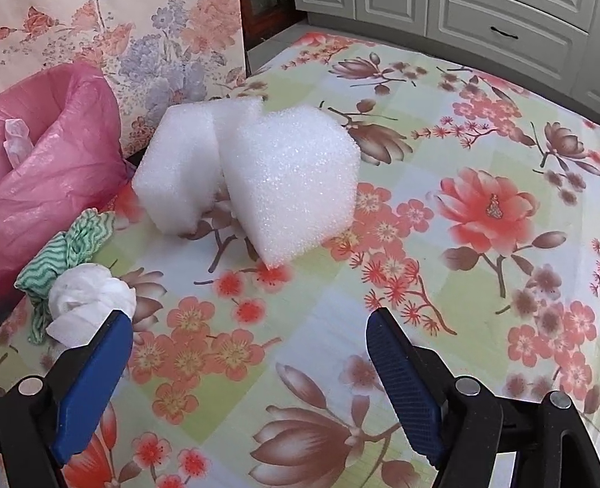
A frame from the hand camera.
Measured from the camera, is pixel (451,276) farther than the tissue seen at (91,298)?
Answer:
Yes
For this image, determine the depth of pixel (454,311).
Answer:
The z-distance from the camera to pixel (454,311) is 0.183 m.
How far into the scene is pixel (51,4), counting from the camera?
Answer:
From the viewpoint of this photo, pixel (51,4) is 0.273 m away.
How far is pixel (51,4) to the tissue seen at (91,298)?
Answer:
The straight-line distance between pixel (51,4) and the tissue seen at (91,298) is 0.389 m.
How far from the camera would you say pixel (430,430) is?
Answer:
From where the picture was taken, pixel (430,430) is about 0.070 m away.
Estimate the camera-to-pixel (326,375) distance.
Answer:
The z-distance from the camera to pixel (326,375) is 0.171 m.
